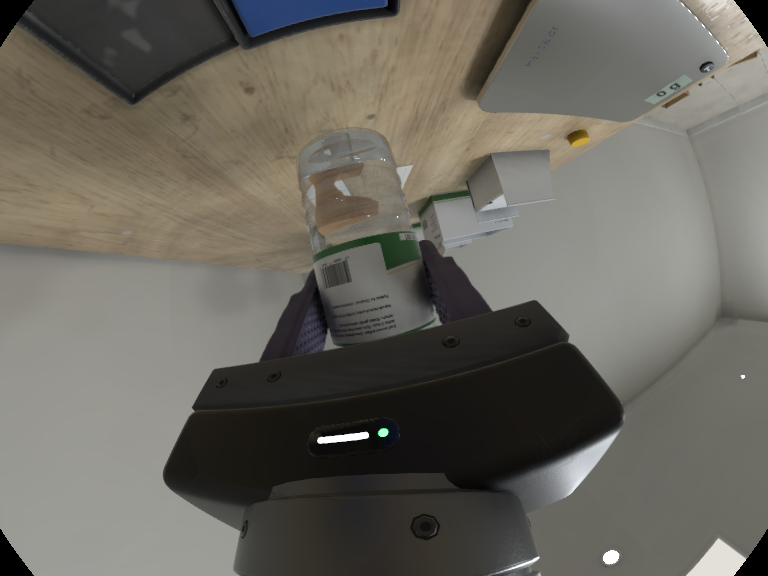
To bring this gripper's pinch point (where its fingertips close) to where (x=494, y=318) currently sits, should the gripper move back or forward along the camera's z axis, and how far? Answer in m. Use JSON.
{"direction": "back", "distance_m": 0.114}

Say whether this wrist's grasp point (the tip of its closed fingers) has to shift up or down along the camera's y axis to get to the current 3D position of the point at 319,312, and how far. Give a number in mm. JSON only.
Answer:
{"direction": "down", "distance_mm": 26}

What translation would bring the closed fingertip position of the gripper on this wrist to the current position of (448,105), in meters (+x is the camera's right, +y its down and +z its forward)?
(0.061, -0.141, 0.006)

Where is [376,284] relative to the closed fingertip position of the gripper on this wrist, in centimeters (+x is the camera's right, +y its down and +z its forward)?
(0.3, 1.1, -6.0)

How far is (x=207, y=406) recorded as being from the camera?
0.06 metres

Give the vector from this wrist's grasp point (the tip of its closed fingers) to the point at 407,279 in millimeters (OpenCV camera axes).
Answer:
(18, 9, -54)

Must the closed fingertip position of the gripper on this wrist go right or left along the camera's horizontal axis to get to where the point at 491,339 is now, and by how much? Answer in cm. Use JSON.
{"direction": "right", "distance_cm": 3.4}

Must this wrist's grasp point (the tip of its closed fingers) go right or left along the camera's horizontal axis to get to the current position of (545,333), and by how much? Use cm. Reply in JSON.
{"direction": "right", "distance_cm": 4.8}

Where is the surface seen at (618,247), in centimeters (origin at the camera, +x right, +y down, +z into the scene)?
(169.2, -29.2, 144.5)

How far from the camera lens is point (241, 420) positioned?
5.7 cm

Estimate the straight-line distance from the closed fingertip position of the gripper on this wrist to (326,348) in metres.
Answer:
1.30

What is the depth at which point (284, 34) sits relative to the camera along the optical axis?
7.8 cm

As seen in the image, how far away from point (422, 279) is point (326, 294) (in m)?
0.05

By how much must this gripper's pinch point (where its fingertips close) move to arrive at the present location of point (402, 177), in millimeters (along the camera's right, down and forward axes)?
(32, -138, 167)

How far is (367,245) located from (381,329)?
1.55 inches

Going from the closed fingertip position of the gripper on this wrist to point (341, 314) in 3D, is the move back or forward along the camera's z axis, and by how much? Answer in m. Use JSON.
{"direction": "back", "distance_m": 0.054}

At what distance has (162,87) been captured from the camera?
0.08 meters

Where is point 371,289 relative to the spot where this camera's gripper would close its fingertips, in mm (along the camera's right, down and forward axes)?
(1, 14, -60)

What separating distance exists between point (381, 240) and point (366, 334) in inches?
1.76

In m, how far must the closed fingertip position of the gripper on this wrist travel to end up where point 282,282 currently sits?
0.97
